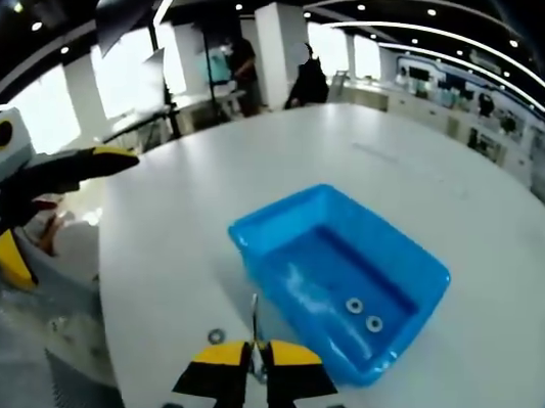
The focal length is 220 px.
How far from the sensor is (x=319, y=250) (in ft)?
0.749

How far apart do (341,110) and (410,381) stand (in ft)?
3.160

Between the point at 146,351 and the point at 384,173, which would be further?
the point at 384,173

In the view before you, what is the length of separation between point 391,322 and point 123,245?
347 mm

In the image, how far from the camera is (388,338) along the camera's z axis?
0.138 m

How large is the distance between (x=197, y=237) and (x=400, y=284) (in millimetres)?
240

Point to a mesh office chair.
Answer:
[27, 352]

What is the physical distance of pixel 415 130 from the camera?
679 mm

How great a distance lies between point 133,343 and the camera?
0.142m

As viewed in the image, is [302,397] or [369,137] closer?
[302,397]

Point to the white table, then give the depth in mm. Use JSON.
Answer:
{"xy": [182, 240], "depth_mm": 259}

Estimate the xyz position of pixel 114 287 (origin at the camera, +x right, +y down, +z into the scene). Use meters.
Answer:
(-0.192, 0.096, 0.196)

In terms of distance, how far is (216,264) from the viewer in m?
0.225

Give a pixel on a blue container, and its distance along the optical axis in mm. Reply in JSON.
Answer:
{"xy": [338, 279], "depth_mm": 195}

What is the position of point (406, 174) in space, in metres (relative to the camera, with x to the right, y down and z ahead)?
(0.271, -0.069, 0.377)

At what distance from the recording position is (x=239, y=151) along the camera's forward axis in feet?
1.625

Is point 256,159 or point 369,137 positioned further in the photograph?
point 369,137

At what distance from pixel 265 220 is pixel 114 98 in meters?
4.008

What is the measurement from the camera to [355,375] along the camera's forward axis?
0.278 feet

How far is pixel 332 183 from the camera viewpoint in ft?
1.151
